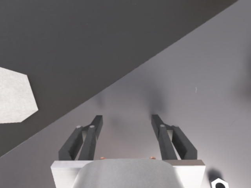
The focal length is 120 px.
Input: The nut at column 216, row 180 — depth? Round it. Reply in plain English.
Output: It's about 5 in away.
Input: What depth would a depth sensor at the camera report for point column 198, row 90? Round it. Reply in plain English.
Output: Looks like 6 in.
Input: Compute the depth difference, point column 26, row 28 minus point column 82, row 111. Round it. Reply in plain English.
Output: Close to 50 in.
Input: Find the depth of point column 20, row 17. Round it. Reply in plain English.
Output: Approximately 60 in.
